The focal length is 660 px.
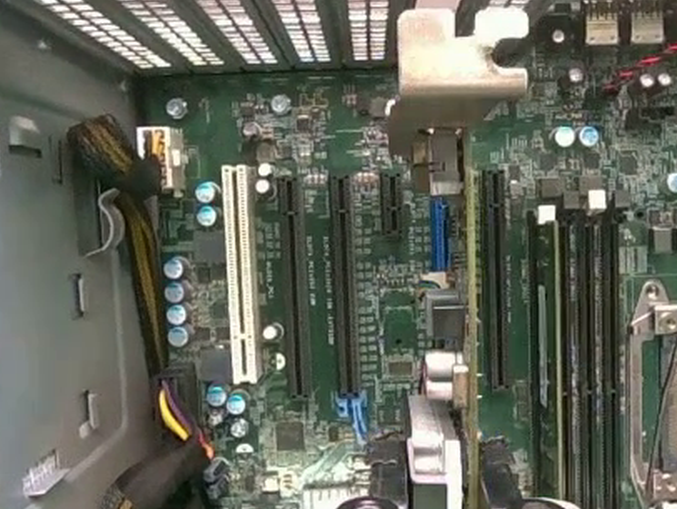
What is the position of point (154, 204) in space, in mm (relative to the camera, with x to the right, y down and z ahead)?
(-73, -20, 270)

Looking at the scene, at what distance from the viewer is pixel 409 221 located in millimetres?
269

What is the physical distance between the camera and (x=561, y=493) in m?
0.266

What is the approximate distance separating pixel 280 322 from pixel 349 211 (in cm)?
5.4

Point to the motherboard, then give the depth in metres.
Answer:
(337,154), 0.270 metres

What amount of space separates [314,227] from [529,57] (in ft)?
0.369

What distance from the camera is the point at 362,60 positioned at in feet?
0.836

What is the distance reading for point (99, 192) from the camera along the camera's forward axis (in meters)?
0.233

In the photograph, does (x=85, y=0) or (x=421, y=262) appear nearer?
(x=85, y=0)

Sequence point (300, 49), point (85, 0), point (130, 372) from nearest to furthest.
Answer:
point (85, 0) < point (300, 49) < point (130, 372)

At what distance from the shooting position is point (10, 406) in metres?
0.178

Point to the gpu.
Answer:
(439, 287)

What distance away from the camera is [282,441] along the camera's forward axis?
0.912 feet

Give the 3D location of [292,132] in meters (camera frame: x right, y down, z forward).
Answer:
(-0.018, -0.050, 0.271)

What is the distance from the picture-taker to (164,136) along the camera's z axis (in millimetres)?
251

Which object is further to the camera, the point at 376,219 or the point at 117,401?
the point at 376,219

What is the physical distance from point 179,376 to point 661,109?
0.215 metres

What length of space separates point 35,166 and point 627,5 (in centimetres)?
21.7

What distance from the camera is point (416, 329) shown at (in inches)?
10.71
